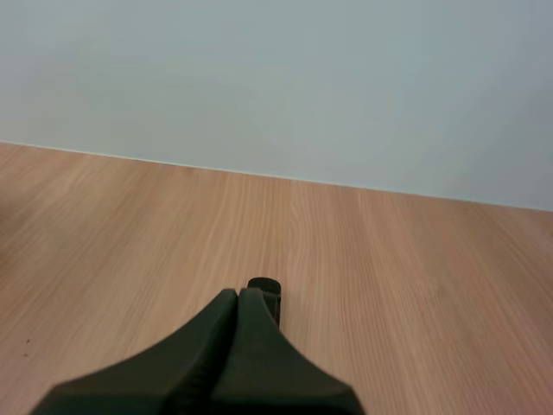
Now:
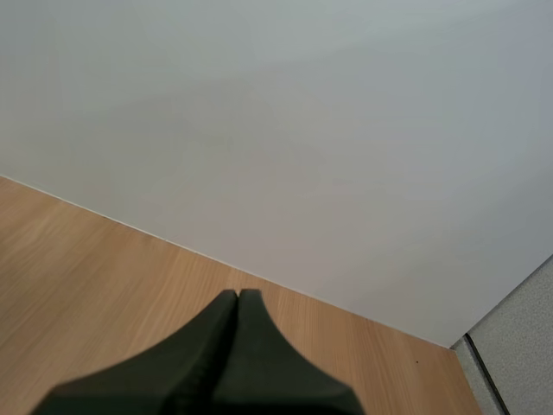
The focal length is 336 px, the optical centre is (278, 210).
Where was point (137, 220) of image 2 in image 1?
[172, 152]
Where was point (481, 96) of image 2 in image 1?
out of view
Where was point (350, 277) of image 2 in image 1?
[439, 151]
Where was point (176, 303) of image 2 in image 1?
[239, 222]
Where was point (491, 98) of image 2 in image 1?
out of view
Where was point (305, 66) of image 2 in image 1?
out of view
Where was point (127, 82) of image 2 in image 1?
out of view
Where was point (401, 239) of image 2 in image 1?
[500, 74]
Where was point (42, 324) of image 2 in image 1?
[92, 266]
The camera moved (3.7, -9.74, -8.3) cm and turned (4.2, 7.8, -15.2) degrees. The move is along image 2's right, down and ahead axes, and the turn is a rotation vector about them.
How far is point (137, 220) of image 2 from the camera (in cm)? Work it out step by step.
Match in image 1: (172, 152)
Lens distortion: small
With the camera's turn undone = (172, 152) rotated by (-4.2, -7.8, 15.2) degrees = (138, 142)
Disparity in y = 142 - 220 = -78 px
Pixels from centre = 142 - 210 = -68 px
Depth = (focal length * move down - pixels from centre * move ahead) / disparity = (336 * (-9.74) - (-68) * (-8.3)) / (-78) = (-3272.64 - 564.4) / (-78) = -3837.04 / (-78) = 49.2 cm
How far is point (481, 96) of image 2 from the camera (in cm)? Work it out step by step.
Match in image 1: out of view, so can't triangulate
Depth: about 36.2 cm
